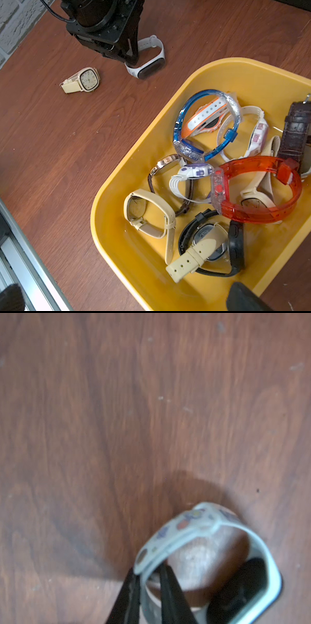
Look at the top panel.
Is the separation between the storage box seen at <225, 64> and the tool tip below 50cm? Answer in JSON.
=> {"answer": true}
